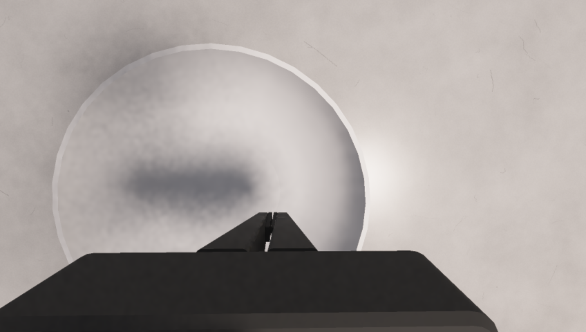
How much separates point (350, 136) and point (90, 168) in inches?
6.48

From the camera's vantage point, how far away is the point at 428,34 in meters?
0.201

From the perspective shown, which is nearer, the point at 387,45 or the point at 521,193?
the point at 387,45

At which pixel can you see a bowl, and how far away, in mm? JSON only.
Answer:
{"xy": [206, 156], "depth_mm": 196}

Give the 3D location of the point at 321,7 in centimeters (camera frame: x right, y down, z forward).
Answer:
(2.2, -12.0, 19.3)

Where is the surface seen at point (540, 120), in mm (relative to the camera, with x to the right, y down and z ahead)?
(206, -38, 214)

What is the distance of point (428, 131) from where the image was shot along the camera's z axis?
0.209m

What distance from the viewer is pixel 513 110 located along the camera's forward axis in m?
0.211

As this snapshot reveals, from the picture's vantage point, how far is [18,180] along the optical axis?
0.635 ft

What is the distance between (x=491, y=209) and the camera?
22.0 cm

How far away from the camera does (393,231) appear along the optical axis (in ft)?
0.710

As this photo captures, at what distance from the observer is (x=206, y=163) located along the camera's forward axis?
197 millimetres

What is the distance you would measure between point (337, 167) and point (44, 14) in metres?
0.235

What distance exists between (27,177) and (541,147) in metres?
0.411

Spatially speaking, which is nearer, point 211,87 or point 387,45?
point 211,87

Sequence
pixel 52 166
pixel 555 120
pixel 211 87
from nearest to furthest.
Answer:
pixel 211 87
pixel 52 166
pixel 555 120

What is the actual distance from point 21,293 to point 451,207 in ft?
1.168

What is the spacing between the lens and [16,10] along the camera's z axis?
0.594 ft
